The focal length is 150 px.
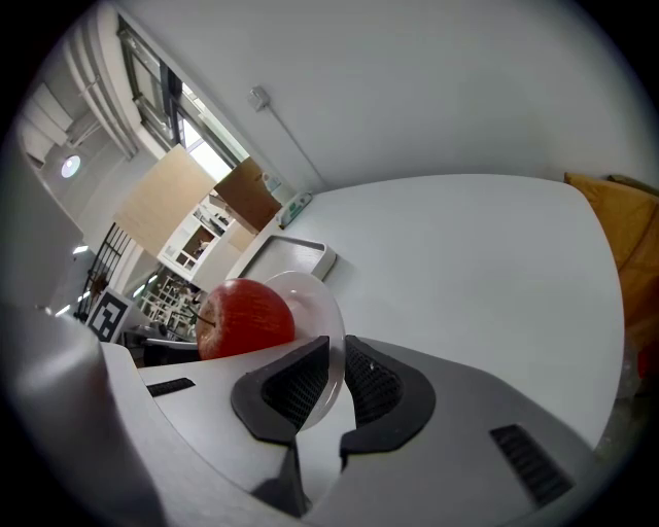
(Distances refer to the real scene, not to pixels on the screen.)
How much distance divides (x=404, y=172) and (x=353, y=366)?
0.572 metres

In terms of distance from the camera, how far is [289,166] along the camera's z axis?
0.732 metres

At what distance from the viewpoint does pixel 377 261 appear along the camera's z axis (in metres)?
0.256

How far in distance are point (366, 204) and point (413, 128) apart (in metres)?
0.270

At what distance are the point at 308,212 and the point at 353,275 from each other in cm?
40.3

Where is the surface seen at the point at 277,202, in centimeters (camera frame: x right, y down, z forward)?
(-42.5, -43.1, 104.6)

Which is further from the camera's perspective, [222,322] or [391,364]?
[222,322]

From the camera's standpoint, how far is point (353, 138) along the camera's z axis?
0.452m

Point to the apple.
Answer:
(244,317)

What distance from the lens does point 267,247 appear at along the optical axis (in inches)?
21.88

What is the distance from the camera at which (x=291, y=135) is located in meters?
0.553

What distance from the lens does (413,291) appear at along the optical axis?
19.1 centimetres

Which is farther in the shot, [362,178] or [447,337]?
[362,178]

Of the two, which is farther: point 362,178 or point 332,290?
point 362,178

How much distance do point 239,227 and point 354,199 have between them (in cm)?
158.0

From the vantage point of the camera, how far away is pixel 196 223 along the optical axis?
2568 millimetres

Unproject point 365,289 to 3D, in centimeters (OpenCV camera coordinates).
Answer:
(4.5, 4.4, 23.5)

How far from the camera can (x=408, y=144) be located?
0.377m
